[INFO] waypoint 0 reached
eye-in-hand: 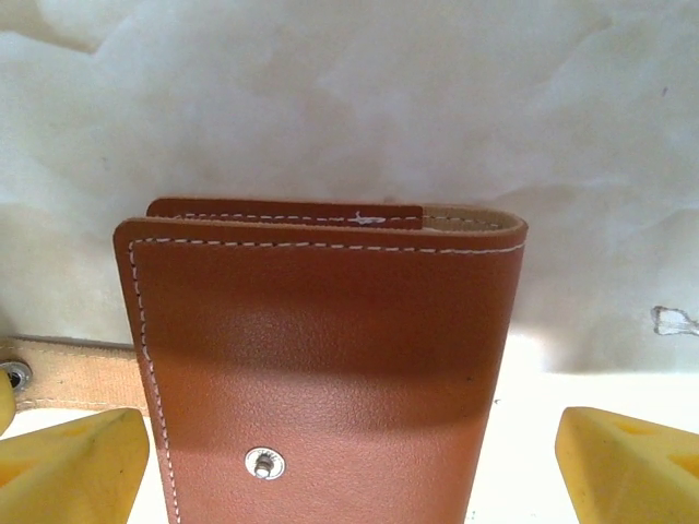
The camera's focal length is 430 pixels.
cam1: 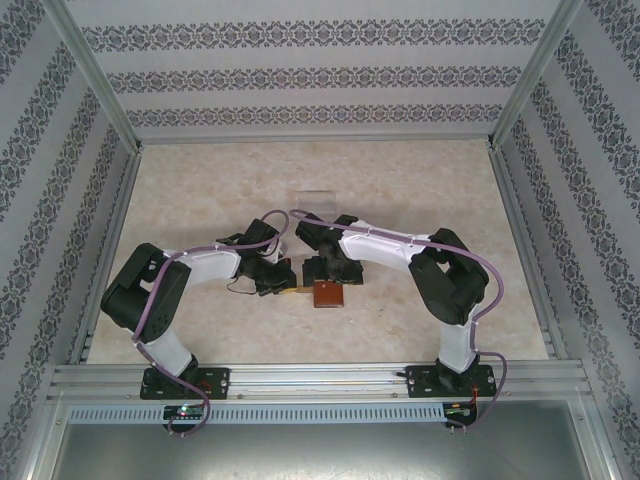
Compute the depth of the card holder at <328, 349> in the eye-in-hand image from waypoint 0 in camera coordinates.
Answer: 8.0 centimetres
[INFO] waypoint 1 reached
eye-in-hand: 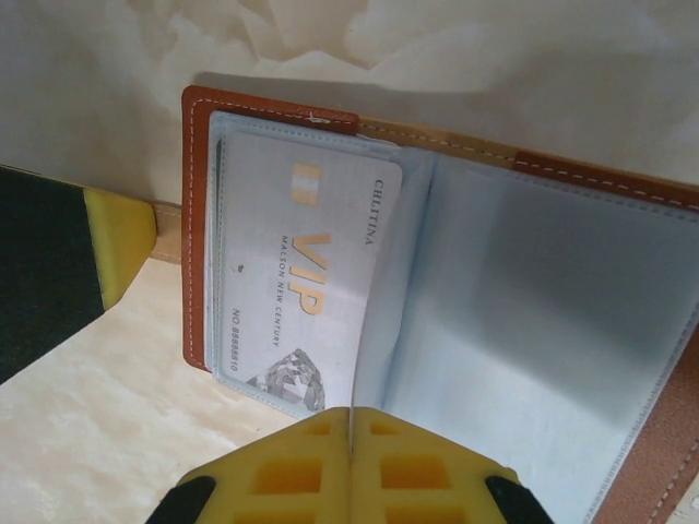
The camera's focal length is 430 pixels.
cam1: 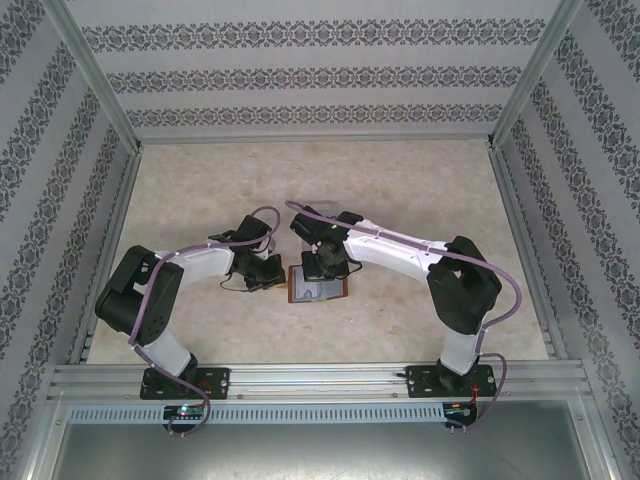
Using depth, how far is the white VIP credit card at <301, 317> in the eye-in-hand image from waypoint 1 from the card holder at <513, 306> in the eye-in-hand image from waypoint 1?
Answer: 6.6 centimetres
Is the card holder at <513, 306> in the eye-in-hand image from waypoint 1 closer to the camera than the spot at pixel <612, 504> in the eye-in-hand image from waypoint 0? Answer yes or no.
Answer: no
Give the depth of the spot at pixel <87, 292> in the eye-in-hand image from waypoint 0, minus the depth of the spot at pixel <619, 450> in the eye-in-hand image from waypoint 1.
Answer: -2.3 centimetres
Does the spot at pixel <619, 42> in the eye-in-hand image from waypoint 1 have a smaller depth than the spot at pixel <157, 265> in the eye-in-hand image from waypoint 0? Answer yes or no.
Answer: no
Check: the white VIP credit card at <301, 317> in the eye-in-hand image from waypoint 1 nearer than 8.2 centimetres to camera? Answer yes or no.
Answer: no
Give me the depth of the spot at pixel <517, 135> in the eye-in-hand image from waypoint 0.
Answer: 8.3 centimetres
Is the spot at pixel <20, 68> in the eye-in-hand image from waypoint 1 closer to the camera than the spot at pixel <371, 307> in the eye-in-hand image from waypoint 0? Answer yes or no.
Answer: no
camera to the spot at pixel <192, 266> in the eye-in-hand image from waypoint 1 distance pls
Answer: 15.3 centimetres
